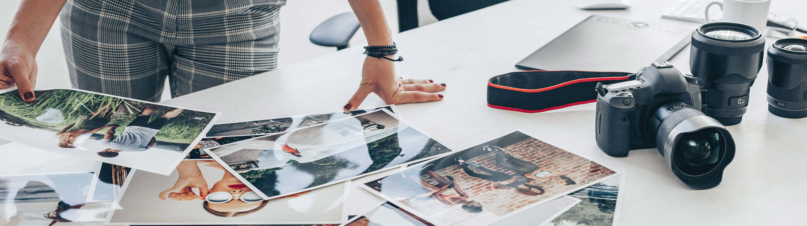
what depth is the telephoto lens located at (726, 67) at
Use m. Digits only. 0.991
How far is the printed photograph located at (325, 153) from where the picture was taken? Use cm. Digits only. 101.1
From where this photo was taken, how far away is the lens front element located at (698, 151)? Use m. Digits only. 0.899
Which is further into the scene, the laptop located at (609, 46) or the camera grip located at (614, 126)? laptop
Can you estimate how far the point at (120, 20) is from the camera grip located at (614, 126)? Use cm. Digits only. 94.3
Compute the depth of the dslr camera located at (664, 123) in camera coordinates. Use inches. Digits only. 35.8
